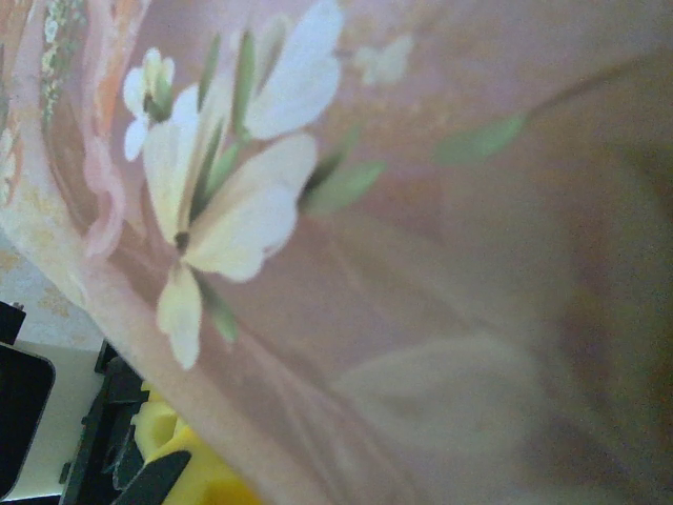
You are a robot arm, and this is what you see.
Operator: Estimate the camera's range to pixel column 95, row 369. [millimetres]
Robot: roughly 159 mm
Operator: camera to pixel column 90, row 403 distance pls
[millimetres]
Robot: roughly 156 mm
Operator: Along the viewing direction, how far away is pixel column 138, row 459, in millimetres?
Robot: roughly 131 mm
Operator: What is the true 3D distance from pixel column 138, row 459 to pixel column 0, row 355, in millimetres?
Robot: roughly 54 mm
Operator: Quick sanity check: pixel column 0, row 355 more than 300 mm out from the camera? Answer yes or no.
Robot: no
